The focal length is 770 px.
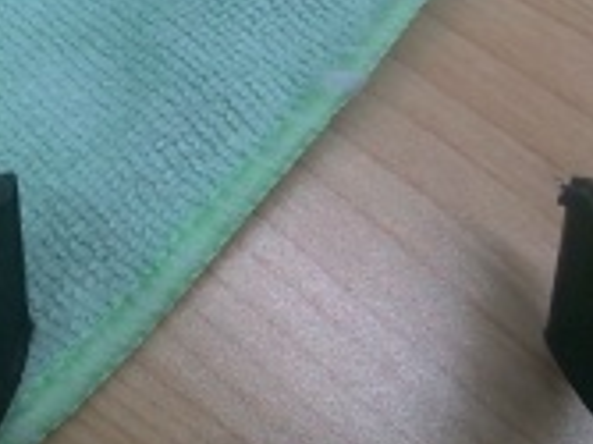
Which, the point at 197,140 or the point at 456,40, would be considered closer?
the point at 197,140

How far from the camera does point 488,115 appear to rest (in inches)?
4.85

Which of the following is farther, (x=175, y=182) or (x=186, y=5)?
(x=186, y=5)

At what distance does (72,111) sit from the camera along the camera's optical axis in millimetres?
98

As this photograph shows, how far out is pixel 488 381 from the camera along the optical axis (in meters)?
0.110

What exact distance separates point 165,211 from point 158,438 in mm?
30

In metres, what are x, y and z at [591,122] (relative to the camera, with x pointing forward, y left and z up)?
(0.125, -0.046, 0.016)

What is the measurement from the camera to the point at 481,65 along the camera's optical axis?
126mm

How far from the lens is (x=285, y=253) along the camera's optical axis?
11.2 cm

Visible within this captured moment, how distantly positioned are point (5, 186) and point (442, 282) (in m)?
0.062

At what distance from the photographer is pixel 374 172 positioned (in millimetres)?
118

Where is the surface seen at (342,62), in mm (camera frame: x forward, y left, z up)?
(123, -7, 26)

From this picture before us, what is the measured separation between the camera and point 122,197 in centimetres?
9.5

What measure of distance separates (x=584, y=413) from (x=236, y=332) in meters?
0.048

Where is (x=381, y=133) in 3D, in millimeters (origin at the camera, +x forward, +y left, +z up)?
(120, -13, 14)

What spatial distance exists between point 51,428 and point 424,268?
0.056 metres

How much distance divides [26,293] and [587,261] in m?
0.065

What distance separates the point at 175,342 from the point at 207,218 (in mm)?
18

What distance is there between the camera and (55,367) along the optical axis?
0.334 feet

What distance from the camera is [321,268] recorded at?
0.112 m
